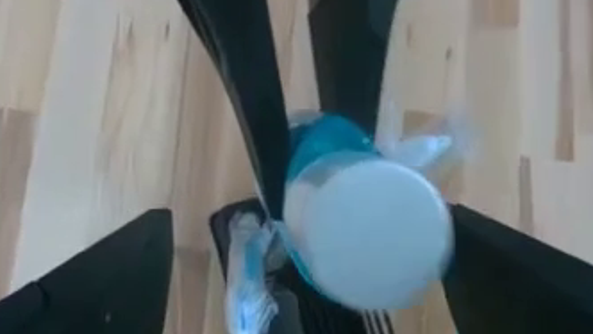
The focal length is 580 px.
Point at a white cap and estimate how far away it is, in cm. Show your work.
Location: (372, 233)
Edge pixels: (344, 167), (405, 304)
Apparent span = sqrt((405 - 344)^2 + (304 - 167)^2) = 150 px
Real span ≈ 2.2 cm
Distance from the camera = focal length * real span / apparent span = 580 * 2.2 / 150 = 8.5 cm
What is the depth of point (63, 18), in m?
0.424
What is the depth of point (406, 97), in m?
0.434
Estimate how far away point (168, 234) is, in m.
0.102
